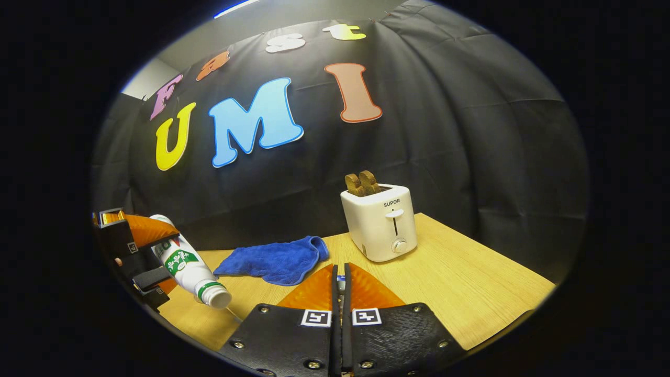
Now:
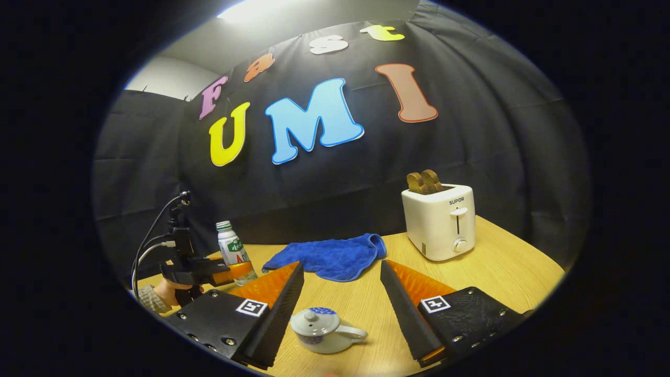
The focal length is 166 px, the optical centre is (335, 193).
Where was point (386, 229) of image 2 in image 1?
[330, 229]
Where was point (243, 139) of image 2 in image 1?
[186, 142]
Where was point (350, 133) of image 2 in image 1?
[289, 134]
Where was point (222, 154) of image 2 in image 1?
[166, 157]
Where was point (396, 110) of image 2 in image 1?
[339, 110]
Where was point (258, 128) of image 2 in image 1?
[202, 130]
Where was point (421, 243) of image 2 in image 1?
[361, 244]
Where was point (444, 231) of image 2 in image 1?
[382, 233]
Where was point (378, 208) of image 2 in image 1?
[318, 209]
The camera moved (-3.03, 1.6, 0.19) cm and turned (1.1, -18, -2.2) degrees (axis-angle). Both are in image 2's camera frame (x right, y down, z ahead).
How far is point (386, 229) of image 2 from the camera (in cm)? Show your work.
Same point in image 1: (330, 229)
Lens distortion: too large to triangulate
Depth by eye ≈ 55.0 cm
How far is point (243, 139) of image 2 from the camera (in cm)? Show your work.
Same point in image 1: (186, 142)
Lens distortion: too large to triangulate
Depth by eye ≈ 62.4 cm
